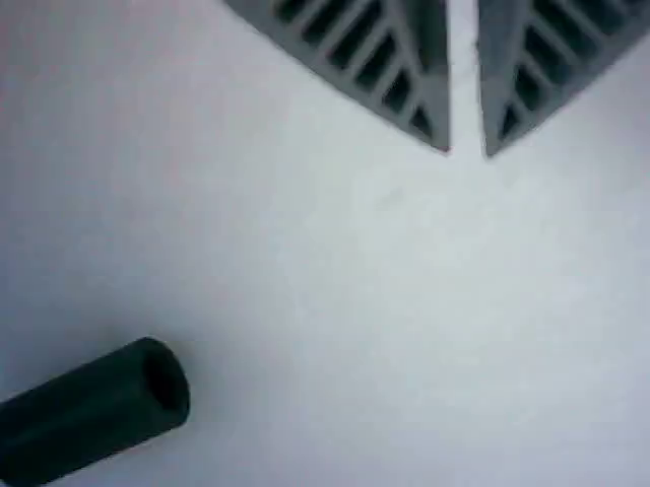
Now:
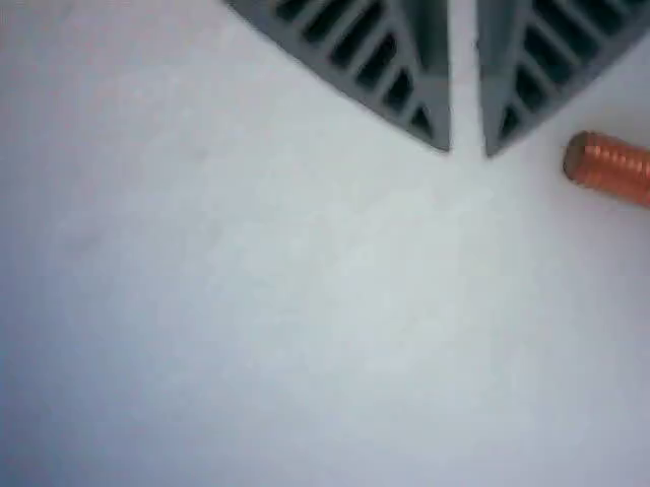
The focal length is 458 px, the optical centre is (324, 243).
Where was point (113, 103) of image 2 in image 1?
out of view
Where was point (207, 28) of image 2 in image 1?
[72, 69]
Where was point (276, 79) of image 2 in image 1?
[148, 118]
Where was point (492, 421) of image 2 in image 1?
[363, 436]
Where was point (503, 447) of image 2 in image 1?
[374, 461]
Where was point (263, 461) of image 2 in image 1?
out of view
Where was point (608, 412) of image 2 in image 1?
[465, 414]
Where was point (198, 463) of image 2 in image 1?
out of view
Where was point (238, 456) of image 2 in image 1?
out of view
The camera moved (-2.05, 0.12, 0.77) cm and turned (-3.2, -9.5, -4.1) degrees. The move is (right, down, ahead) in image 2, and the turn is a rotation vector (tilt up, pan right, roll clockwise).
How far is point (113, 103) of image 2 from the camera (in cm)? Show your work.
In image 1: out of view, so can't triangulate
Depth by eye ≈ 24.1 cm
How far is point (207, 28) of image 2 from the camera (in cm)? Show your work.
In image 1: (72, 69)
Lens distortion: small
With the camera's turn undone = (72, 69) rotated by (3.2, 9.5, 4.1) degrees = (172, 38)
Shift in x = 172 - 207 = -35 px
Pixels from centre = 172 - 324 = -152 px
Depth = (focal length * move right - pixels from centre * move ahead) / shift = (458 * (-2.05) - (-152) * 0.77) / (-35) = (-938.9 - (-117.04)) / (-35) = -821.86 / (-35) = 23.5 cm
